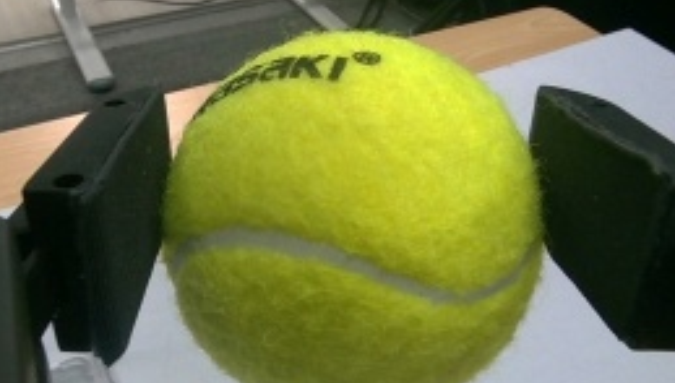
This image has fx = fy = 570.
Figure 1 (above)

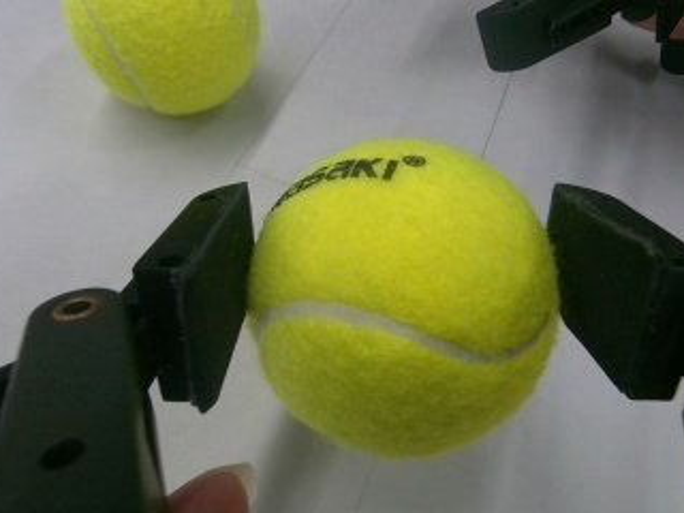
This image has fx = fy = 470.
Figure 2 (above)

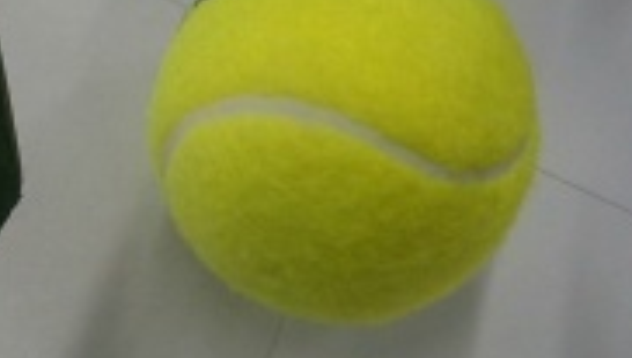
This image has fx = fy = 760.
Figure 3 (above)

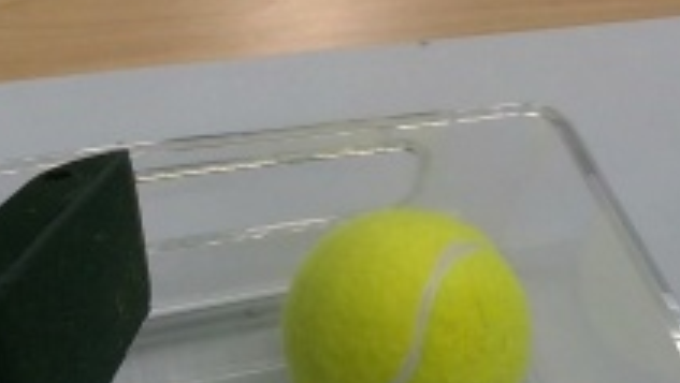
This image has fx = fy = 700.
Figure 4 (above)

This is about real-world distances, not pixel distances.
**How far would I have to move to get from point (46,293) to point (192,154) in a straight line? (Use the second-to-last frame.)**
Between point (46,293) and point (192,154), the distance is 5.4 cm.

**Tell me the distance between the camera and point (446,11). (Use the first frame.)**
Point (446,11) appears at a camera distance of 162.4 cm.

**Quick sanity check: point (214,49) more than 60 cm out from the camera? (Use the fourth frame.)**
Nope

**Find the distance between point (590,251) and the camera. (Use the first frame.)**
Looking through the camera, point (590,251) is about 9.4 cm away.

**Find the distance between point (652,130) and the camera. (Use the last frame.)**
From where the picture was taken, point (652,130) is about 30.0 cm away.

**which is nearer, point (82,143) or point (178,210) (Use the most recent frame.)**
Between point (178,210) and point (82,143), the nearer to the camera turns out to be point (178,210).

